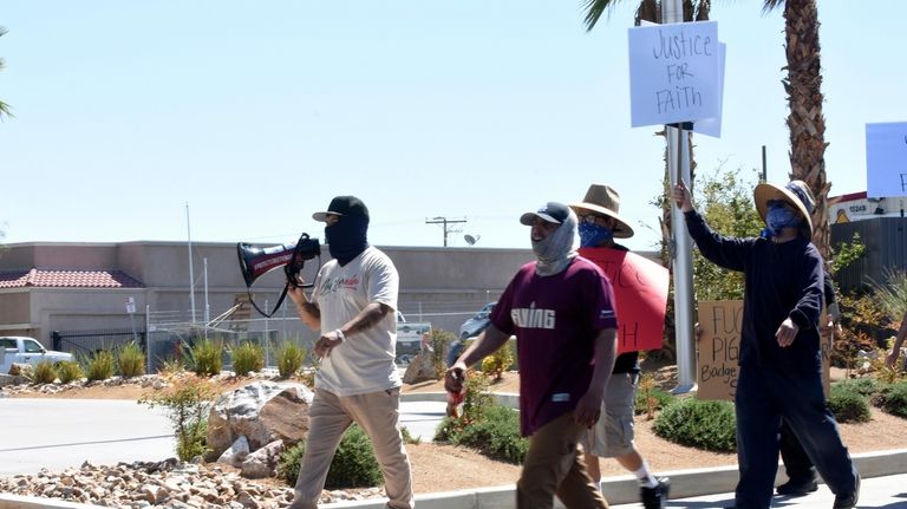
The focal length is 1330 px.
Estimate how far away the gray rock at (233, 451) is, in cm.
986.7
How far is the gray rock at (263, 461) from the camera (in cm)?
964.1
